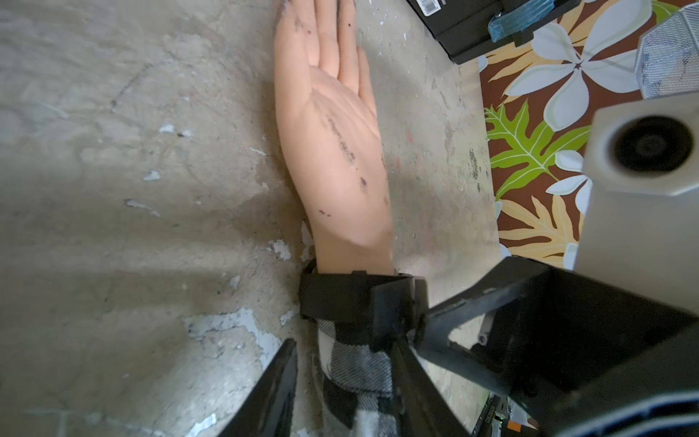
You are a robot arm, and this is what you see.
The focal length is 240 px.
the watch at (337, 299) distance from the checked sleeve at (358, 370) ... 3.1 cm
distance camera to the checked sleeve at (358, 370) ... 11.2 cm
the watch at (337, 299) camera depth ... 11.7 cm
distance camera to point (344, 388) ... 11.5 cm
point (75, 60)-point (626, 205) closer to camera ... Point (75, 60)
